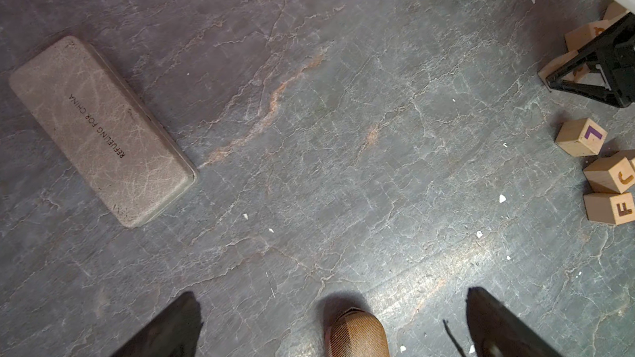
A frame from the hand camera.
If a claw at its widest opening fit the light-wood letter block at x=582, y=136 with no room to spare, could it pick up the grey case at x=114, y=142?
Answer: no
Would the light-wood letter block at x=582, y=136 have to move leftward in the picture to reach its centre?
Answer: yes
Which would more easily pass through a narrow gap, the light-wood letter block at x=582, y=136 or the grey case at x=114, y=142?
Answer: the light-wood letter block
